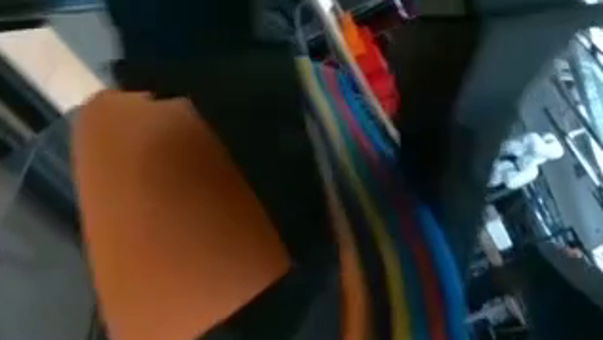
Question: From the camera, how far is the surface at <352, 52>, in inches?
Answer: 125.5 in.

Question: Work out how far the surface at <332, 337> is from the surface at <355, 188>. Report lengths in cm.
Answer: 3.7 cm.

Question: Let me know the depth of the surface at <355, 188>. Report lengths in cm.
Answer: 12.4 cm.

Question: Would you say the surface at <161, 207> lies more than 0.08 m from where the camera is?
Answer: Yes.

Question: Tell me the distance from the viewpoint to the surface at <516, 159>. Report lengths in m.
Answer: 3.305 m.

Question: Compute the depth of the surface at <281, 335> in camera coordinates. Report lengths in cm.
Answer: 7.2 cm.

